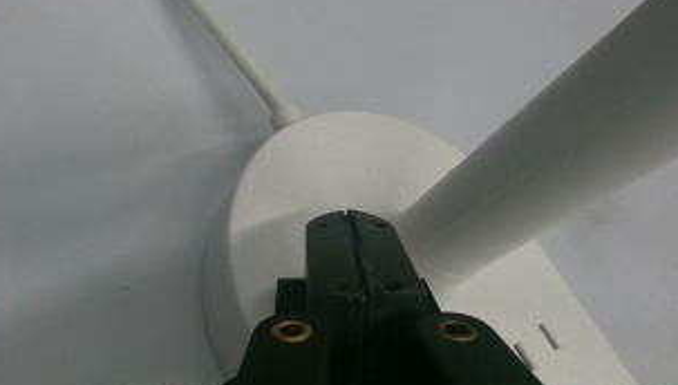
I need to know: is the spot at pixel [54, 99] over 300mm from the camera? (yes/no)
No.

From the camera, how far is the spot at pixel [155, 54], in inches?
6.6in.

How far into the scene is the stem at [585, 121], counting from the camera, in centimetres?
7.9cm.

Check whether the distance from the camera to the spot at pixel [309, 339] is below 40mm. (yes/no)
No.

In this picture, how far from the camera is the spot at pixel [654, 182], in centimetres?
27.2cm.

